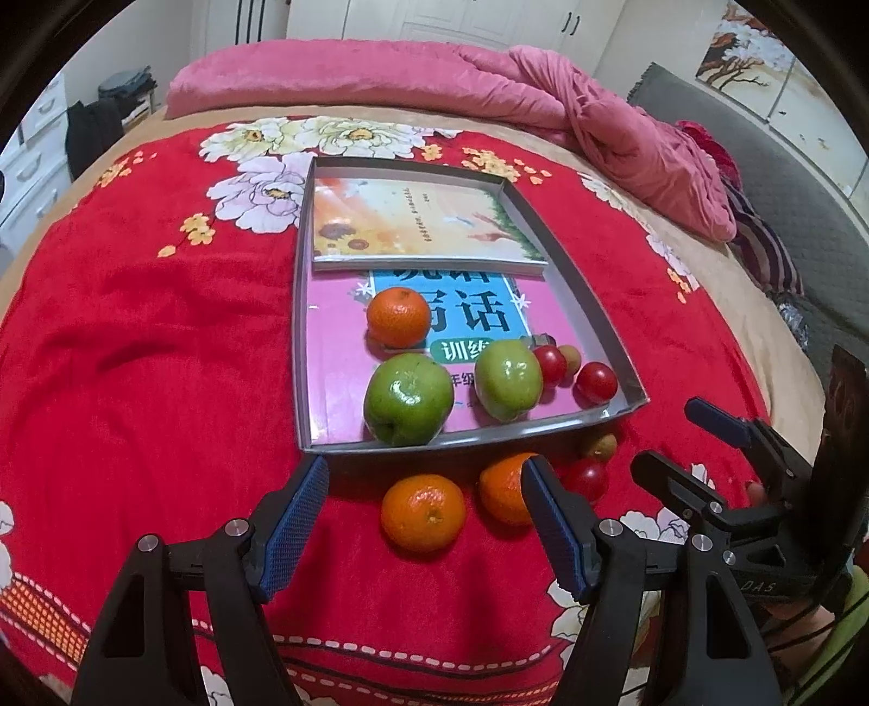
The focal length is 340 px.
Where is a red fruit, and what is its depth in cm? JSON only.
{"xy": [553, 364], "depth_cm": 20.5}
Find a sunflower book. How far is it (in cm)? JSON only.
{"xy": [369, 224], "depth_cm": 26.0}
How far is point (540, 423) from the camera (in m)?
0.208
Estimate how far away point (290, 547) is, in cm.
7.8
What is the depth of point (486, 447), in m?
0.166
